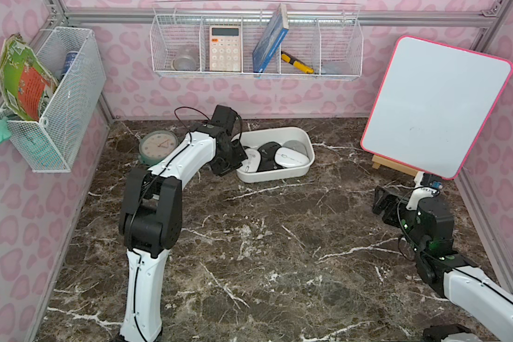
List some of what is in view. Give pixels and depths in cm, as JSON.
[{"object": "clear tape roll", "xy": [182, 62], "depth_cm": 99.6}, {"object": "blue book", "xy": [271, 39], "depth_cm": 90.7}, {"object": "blue can in basket", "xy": [70, 55], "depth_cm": 89.5}, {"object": "yellow utility knife", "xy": [296, 63], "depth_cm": 99.1}, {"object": "white mesh side basket", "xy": [53, 143], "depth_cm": 74.4}, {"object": "pink calculator", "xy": [225, 40], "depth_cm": 96.2}]
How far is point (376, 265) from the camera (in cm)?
89.6
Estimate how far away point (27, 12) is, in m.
0.85
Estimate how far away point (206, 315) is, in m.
0.82
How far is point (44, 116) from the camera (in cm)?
70.3
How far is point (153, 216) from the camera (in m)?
0.60
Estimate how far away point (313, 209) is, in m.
1.00
